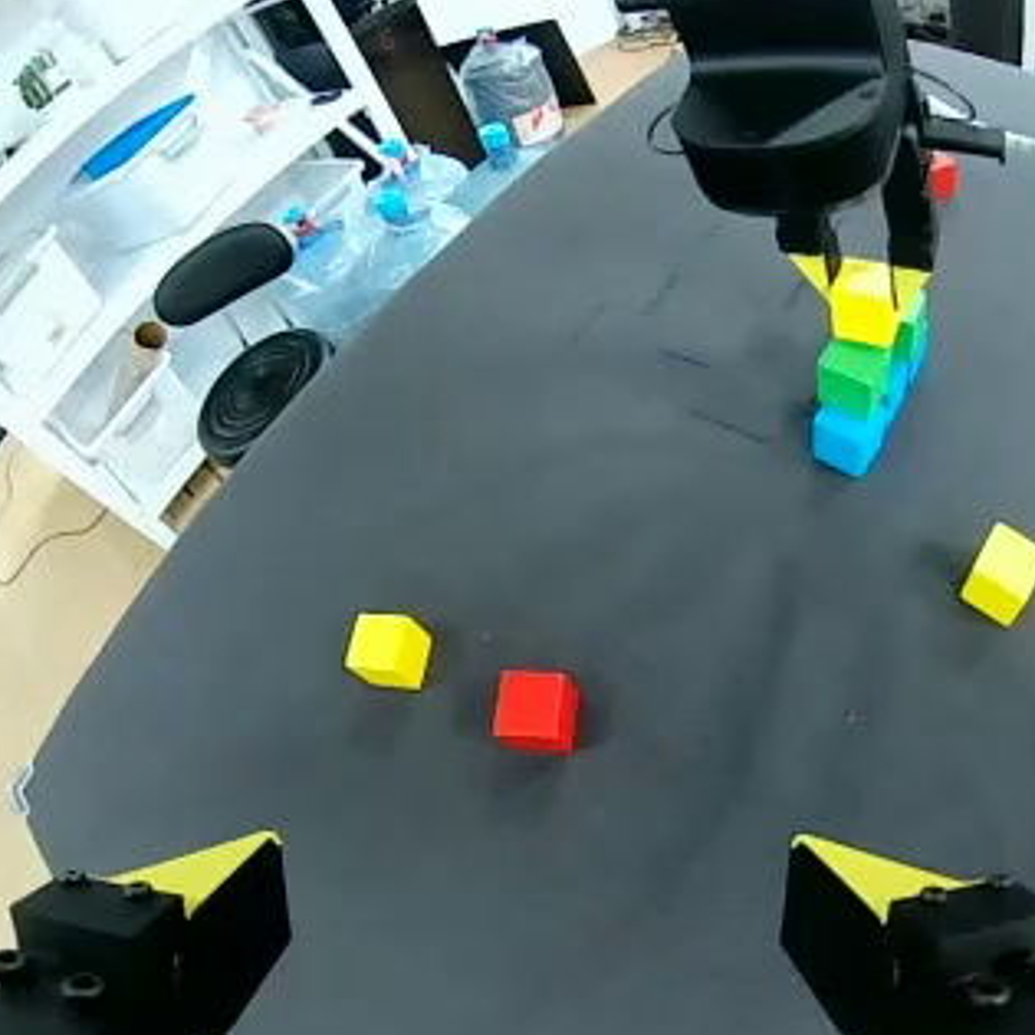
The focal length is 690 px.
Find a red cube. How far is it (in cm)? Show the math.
Location: (540, 701)
Opposite edges: (494, 711), (576, 711)
Size in pixels = 576 − 494 = 82 px
Physical size ≈ 3.7 cm
Distance from the camera = focal length × physical size / size in pixels = 690 × 3.7 / 82 = 31.1 cm
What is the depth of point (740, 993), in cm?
24.9
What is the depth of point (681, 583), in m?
0.341
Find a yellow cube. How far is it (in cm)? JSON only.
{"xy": [1007, 570], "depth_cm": 25.9}
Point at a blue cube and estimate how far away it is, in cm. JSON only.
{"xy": [846, 445], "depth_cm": 32.1}
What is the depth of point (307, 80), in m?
1.455
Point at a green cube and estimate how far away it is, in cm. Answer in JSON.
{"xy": [852, 372], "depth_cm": 29.4}
